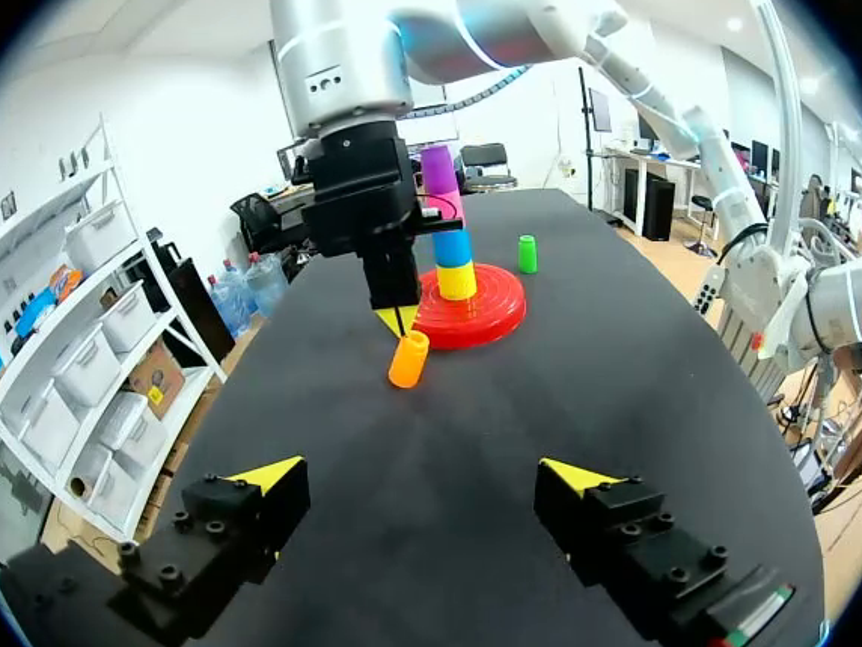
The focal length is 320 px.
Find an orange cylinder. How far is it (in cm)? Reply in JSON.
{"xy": [410, 356], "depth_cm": 31.6}
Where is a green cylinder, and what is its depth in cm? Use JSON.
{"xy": [528, 242], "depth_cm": 43.4}
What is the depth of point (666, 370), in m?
0.263
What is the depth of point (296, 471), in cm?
9.4
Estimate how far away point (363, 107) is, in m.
0.168
